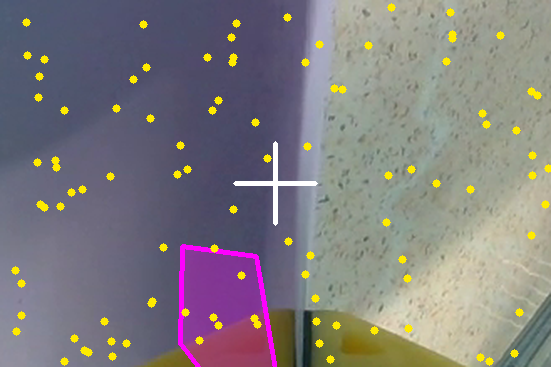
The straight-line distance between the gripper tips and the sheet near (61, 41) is sixty-three millimetres.
